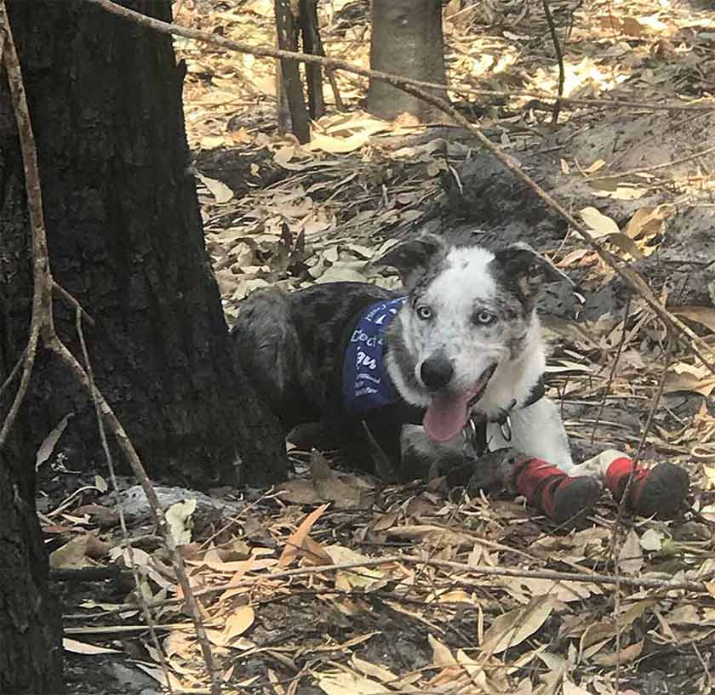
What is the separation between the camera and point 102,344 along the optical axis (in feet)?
12.2

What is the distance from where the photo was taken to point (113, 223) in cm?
357

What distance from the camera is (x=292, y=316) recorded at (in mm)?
5438

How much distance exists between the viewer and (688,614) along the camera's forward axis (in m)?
3.39

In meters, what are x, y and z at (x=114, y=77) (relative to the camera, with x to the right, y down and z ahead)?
(-0.70, -0.77, 3.44)

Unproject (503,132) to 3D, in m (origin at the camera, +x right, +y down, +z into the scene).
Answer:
(1.00, -1.47, 8.19)

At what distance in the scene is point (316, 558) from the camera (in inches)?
142

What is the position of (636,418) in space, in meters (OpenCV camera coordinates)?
(1.20, 0.30, 5.15)

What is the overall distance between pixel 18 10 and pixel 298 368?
249 centimetres

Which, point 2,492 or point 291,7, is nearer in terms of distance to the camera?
point 2,492

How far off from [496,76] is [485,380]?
18.7ft

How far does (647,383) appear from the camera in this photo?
5441 mm

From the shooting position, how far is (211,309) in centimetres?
391

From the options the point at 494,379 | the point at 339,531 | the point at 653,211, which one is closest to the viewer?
the point at 339,531

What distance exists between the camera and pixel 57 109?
11.1 feet

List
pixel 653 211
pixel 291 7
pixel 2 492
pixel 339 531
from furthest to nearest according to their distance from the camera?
pixel 291 7, pixel 653 211, pixel 339 531, pixel 2 492

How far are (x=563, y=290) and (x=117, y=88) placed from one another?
11.2 feet

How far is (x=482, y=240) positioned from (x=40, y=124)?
150 inches

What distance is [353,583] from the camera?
347 centimetres

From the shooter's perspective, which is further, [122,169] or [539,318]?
[539,318]

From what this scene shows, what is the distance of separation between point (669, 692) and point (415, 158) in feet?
17.8

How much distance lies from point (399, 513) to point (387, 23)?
5.37 meters

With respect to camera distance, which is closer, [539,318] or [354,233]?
[539,318]
